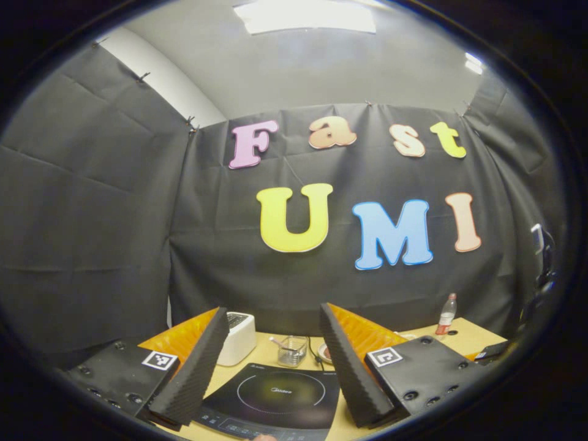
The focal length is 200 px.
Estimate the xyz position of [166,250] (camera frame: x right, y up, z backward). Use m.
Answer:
(-0.668, -0.184, -0.870)

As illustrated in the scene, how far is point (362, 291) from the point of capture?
2.437 feet

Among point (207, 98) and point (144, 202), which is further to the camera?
point (207, 98)

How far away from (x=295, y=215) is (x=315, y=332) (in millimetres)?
614

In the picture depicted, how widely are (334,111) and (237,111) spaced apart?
6.242 ft

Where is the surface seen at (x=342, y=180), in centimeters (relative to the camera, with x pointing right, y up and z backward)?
(23.6, 21.6, -90.4)

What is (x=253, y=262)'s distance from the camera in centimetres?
85.9

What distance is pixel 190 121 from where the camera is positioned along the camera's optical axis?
4.175 feet

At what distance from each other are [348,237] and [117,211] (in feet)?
3.400

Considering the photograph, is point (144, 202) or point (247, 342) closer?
point (247, 342)

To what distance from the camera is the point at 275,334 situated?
30.02 inches

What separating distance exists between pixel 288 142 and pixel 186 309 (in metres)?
1.190

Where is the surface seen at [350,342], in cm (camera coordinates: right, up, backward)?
(3.5, -7.8, -8.9)

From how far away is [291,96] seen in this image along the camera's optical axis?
2.056 m

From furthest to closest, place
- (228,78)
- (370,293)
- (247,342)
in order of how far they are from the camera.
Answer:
(228,78) > (370,293) > (247,342)

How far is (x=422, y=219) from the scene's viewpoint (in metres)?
0.774

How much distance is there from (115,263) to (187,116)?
156.6cm

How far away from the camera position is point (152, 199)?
0.820 m

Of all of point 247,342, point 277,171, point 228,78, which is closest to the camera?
point 247,342

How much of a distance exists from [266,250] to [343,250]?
0.340 meters

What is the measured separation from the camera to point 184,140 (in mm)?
1126

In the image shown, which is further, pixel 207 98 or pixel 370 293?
pixel 207 98

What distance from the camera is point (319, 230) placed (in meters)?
0.852
